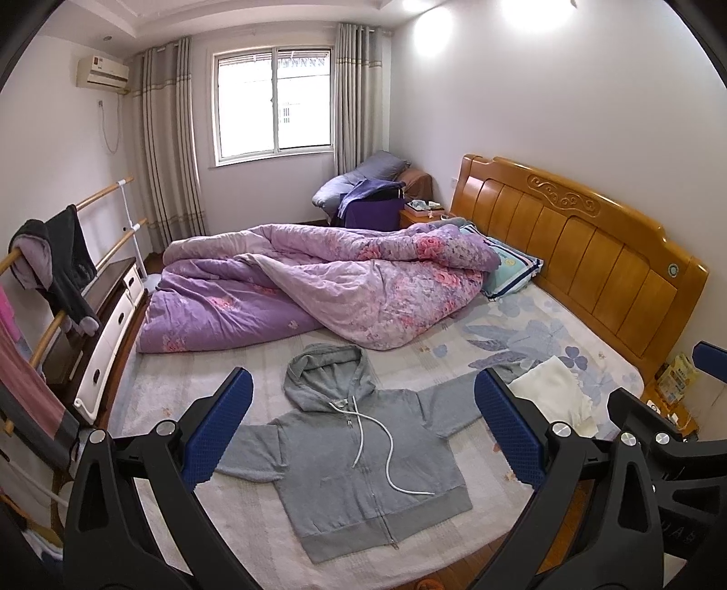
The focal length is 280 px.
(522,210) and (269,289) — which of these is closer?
(269,289)

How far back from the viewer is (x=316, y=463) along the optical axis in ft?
1.996

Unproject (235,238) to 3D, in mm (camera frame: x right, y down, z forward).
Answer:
(-680, -279, 1321)

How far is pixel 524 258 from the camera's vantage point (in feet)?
4.387

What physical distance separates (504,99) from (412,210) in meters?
1.194

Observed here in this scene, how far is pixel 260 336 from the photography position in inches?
37.28

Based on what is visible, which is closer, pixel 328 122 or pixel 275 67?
pixel 275 67

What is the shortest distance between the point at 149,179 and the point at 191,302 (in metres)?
2.480

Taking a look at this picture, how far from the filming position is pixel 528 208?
1.341m

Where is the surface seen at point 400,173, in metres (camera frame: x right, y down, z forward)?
(0.351, -1.202, 2.602)

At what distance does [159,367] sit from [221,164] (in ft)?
8.407

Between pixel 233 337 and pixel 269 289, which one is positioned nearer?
pixel 233 337

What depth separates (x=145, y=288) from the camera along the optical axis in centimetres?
187.7

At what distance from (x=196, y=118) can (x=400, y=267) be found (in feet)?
9.237

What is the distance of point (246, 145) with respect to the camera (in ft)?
8.730

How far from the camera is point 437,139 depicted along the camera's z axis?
7.198 ft

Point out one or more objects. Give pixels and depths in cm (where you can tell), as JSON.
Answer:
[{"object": "bed", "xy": [254, 521]}, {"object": "purple floral quilt", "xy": [326, 282], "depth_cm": 105.3}, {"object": "white drawcord", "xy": [387, 467], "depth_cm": 60.8}, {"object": "wooden headboard", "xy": [581, 254], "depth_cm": 103.2}, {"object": "grey zip hoodie", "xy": [363, 459], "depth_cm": 62.9}]

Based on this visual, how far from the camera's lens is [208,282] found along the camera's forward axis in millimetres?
1107
